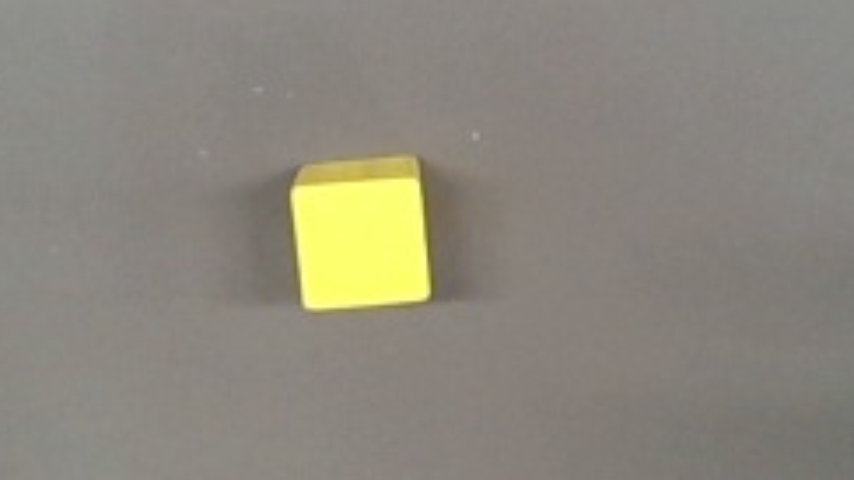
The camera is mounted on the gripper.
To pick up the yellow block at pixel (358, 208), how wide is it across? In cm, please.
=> 4.9
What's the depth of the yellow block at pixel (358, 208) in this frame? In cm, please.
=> 51.4
